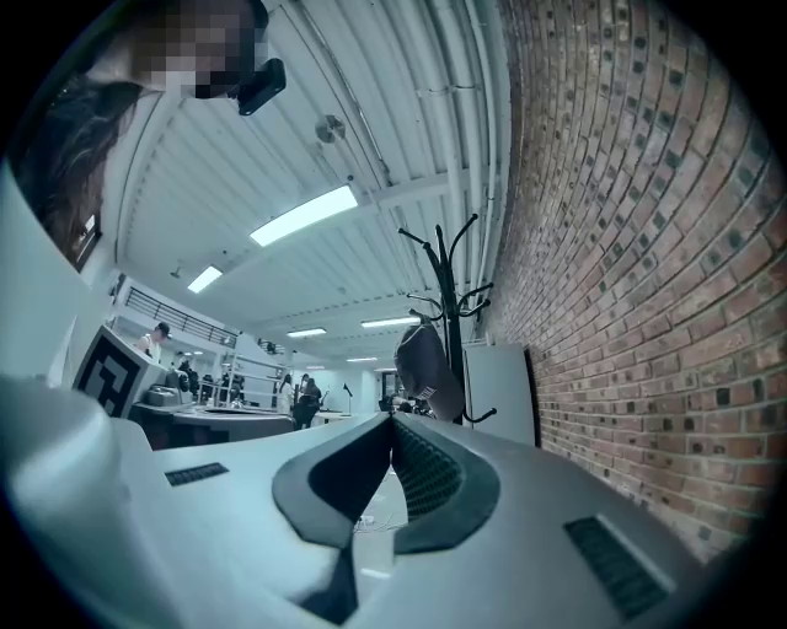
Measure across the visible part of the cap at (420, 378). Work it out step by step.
Actual size ≈ 12.1 cm
Edge pixels: (405, 385), (448, 367)
Size in the image = √((448 − 405)² + (385 − 367)²) = 47 px
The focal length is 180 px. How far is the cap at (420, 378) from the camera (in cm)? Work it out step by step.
Distance = focal length × actual size / size in the image = 180 × 12.1 / 47 = 46.3 cm
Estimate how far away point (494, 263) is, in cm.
218.9
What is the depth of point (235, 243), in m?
2.043
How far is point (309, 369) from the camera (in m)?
4.273
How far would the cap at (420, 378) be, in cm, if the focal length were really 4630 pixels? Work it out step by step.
Distance = focal length × actual size / size in the image = 4630 × 12.1 / 47 = 1192.0 cm
